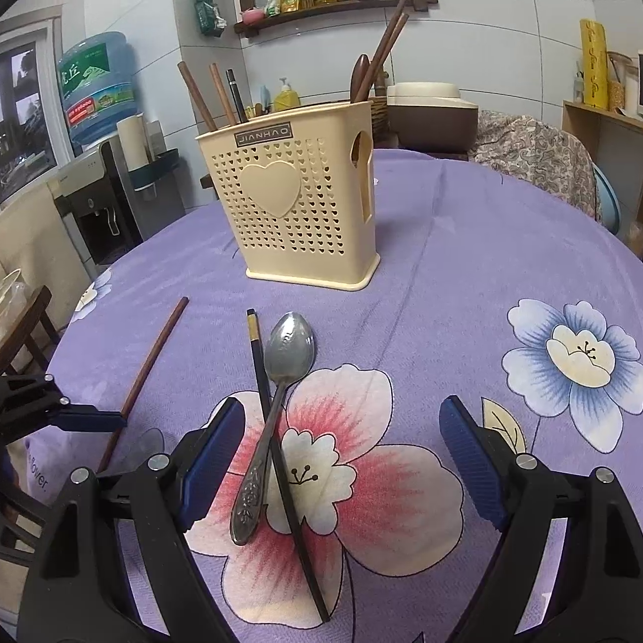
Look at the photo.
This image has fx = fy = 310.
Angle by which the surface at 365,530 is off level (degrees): 0
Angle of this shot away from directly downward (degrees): 47
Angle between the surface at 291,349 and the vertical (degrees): 68
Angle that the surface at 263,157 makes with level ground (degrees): 90
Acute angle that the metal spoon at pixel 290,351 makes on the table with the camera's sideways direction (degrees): 84
